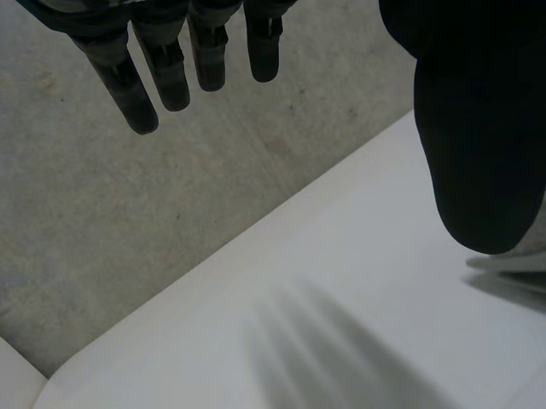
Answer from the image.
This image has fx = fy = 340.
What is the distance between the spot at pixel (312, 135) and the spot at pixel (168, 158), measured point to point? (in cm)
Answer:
It comes to 29.3 centimetres.
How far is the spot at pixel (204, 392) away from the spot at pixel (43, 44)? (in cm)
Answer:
Close to 58.3 centimetres.
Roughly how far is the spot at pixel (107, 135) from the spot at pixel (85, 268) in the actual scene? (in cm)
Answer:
About 24.4 centimetres.
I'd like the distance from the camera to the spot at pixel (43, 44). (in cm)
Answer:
53.9 centimetres from the camera.
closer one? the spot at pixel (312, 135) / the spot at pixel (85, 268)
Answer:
The closer one is the spot at pixel (85, 268).
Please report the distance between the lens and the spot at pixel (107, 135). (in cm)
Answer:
The depth is 58.6 centimetres.
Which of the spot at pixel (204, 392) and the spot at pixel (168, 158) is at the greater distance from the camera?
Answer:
It's the spot at pixel (168, 158).
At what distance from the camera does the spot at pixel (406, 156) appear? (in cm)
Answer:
That's 53.4 centimetres.
